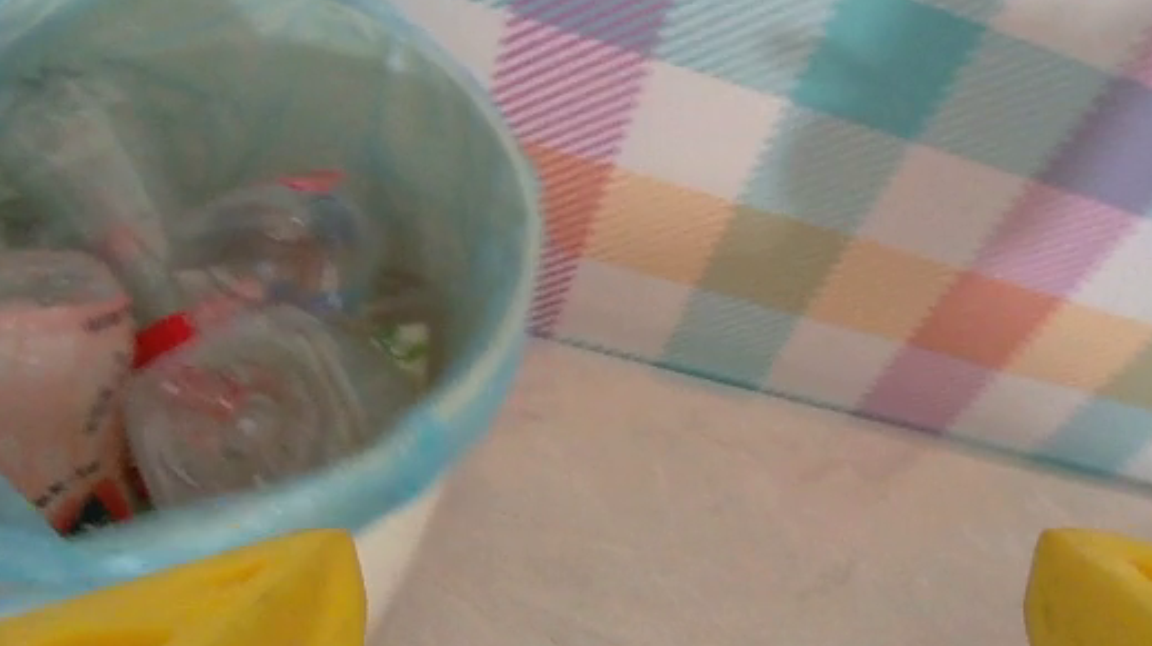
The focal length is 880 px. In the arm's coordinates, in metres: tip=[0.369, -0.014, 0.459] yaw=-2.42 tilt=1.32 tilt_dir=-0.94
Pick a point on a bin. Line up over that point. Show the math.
Bin: pixel (469, 378)
Going straight down, the gripper lands: below the image
Offset right in the image: about -0.023 m
Offset up in the image: about 0.131 m
Image right, in the arm's axes = (cos(yaw), sin(yaw)) = (cos(-2.42), sin(-2.42)) = (-0.751, -0.661)
Image up, in the arm's axes = (-sin(yaw), cos(yaw)) = (0.661, -0.751)
Move = offset right * image right + offset up * image up = -0.023 * (-0.751, -0.661) + 0.131 * (0.661, -0.751) = (0.104, -0.083) m
Target = tip + move = (0.369, -0.014) + (0.104, -0.083) = (0.473, -0.097) m
Distance to move = sqrt(0.104^2 + (-0.083)^2) = 0.133 m
Lined up before moving (within 0.02 m)? 0.133 >= 0.02, so no
